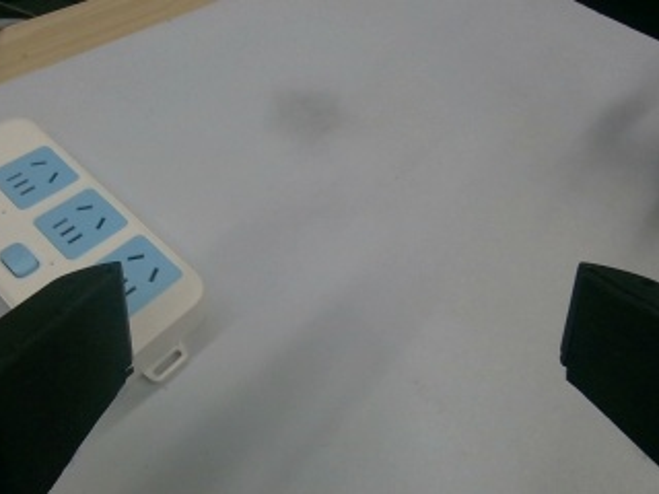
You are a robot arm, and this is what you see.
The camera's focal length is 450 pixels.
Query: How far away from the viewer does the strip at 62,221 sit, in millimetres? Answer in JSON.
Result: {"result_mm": 217}
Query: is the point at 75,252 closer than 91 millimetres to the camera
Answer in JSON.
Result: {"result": false}
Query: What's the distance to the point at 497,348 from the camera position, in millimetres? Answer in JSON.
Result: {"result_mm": 260}
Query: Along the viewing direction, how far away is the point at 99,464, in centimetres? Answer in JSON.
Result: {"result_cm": 19.3}
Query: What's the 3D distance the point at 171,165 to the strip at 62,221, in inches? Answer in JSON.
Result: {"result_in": 3.5}
